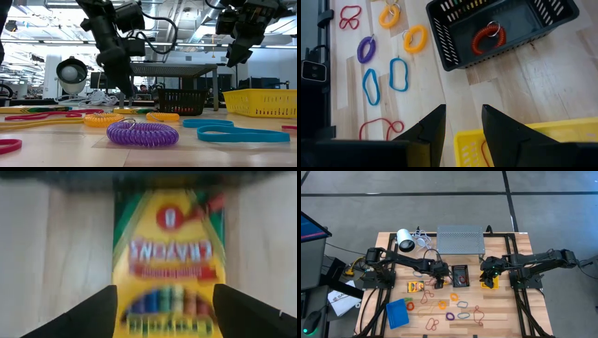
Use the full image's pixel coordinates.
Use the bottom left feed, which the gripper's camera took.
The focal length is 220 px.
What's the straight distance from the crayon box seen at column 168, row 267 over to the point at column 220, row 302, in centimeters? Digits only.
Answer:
4.6
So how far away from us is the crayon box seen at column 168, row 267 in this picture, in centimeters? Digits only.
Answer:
13.8
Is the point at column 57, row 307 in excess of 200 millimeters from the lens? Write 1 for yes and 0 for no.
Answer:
0
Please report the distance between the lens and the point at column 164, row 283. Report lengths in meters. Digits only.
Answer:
0.138
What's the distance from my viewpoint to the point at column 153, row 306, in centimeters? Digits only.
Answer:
13.7
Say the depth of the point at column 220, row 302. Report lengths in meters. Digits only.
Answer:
0.099
